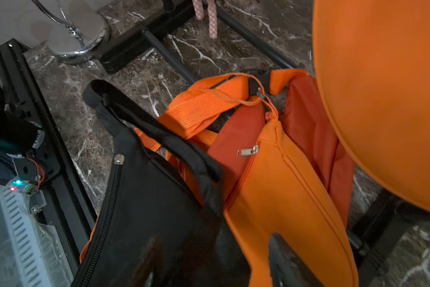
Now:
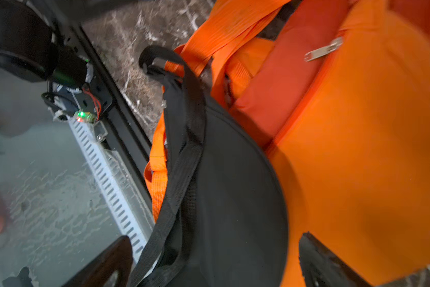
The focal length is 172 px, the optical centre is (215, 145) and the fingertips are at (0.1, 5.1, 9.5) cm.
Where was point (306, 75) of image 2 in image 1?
[238, 166]
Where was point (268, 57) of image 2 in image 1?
[212, 147]
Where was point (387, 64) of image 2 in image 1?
[286, 171]
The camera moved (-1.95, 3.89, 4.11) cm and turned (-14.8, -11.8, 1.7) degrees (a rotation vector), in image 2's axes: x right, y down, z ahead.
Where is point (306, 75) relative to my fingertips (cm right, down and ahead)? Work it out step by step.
Same point in image 1: (238, 166)
Lens distortion: small, but non-square pixels can throw off triangulation
Depth by eye: about 19.3 cm
Right of the camera: about 10.3 cm
Down from the camera: about -7.4 cm
From the fingertips = (right, down, depth) - fingertips = (10.3, -7.4, 19.3) - (0.1, 5.1, 9.5) = (10.2, -12.5, 9.8) cm
If I closed now, would that point be between the fingertips? no
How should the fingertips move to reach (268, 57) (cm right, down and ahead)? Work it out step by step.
Same point in image 1: (212, 147)
Lens distortion: small, but non-square pixels can throw off triangulation
Depth by eye: about 20.9 cm
Right of the camera: about 6.5 cm
Down from the camera: about -10.0 cm
From the fingertips = (right, down, depth) - fingertips = (6.5, -10.0, 20.9) - (0.1, 5.1, 9.5) = (6.4, -15.1, 11.4) cm
If I closed now, would that point be between the fingertips? no
